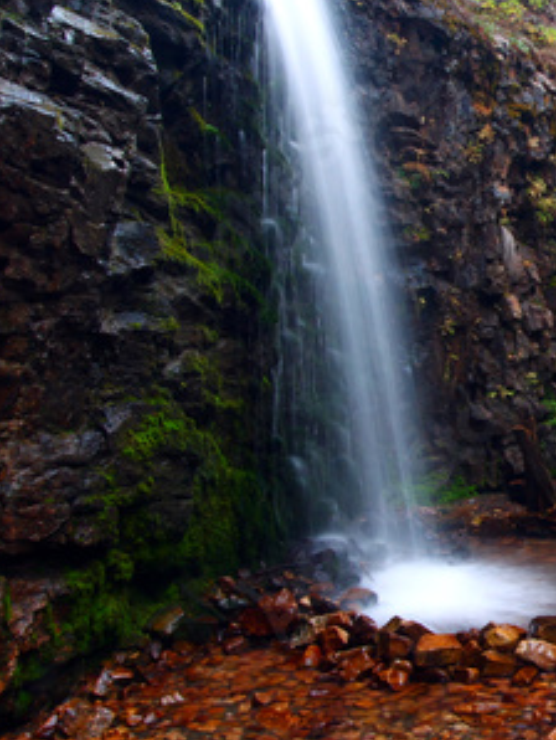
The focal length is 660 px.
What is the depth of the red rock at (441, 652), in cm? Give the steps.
Edges: (413, 651), (463, 651)
Actual size ≈ 38.4 cm
Size in the image = 463 − 413 = 50 px
Depth = focal length × actual size ÷ size in the image = 660 × 38.4 ÷ 50 = 506.9 cm
